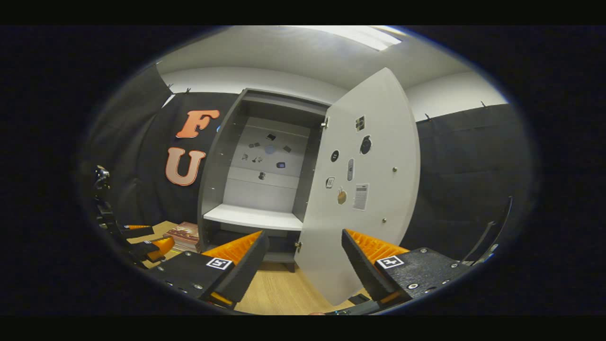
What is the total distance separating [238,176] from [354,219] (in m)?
0.68

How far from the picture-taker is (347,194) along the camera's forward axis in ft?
1.05

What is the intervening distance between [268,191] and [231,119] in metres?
0.47

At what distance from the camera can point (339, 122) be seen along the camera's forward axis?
45.3cm

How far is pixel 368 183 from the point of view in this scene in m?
0.26

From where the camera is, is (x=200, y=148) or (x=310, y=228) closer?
(x=310, y=228)

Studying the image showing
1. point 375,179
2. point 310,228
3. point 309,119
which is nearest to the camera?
point 375,179

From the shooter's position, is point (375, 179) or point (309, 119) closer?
point (375, 179)

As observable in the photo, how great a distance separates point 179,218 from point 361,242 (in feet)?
3.77

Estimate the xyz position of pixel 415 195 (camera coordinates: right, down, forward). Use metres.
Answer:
(0.151, 0.033, 0.162)

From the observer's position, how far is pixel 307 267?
0.42 meters

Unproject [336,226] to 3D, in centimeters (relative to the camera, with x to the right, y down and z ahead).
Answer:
(7.7, 13.9, 32.9)

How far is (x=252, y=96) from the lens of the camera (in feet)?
1.79

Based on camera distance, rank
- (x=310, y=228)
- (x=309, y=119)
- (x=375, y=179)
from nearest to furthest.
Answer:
1. (x=375, y=179)
2. (x=310, y=228)
3. (x=309, y=119)

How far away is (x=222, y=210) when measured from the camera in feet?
1.92

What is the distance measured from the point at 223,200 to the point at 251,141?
0.40 metres

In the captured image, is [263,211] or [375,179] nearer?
[375,179]

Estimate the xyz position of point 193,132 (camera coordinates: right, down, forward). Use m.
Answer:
(-0.803, -0.343, 0.846)

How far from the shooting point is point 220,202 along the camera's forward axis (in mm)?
680

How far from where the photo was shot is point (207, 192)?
1.526ft

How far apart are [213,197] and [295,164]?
19.39 inches

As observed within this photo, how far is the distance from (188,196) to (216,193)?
1.504 ft

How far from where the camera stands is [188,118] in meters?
0.83
